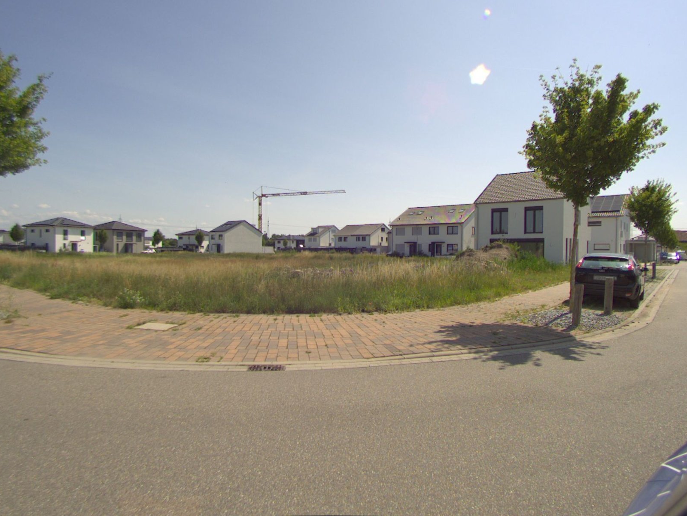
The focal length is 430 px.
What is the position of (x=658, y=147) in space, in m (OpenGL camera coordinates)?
(7.02, 2.37, -9.67)

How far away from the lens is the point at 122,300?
10564mm

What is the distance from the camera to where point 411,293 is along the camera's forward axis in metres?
11.4

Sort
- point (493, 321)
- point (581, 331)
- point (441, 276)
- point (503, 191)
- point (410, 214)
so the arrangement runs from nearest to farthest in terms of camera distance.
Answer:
point (581, 331)
point (493, 321)
point (441, 276)
point (503, 191)
point (410, 214)

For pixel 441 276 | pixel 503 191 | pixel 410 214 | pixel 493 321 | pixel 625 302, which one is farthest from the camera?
pixel 410 214

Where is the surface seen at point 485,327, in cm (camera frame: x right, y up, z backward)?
(282, -133, -855)

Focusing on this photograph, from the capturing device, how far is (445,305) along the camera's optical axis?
36.6 ft

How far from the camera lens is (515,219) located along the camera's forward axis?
1580 inches

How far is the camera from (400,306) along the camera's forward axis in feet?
35.0

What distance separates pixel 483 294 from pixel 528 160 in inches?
157

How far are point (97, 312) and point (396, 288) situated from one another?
299 inches

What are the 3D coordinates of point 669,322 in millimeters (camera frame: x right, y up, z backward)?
(7254, -1373, -9687)

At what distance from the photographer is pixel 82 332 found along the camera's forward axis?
25.7ft

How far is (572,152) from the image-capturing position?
32.1 feet

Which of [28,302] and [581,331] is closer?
[581,331]

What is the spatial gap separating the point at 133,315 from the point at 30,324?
1900mm

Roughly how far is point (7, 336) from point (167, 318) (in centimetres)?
275

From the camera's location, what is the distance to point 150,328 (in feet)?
27.0

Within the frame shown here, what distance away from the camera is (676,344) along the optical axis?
24.2ft

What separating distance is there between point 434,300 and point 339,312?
288 centimetres

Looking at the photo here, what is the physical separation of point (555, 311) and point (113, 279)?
13.2 m

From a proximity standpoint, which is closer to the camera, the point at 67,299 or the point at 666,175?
the point at 67,299
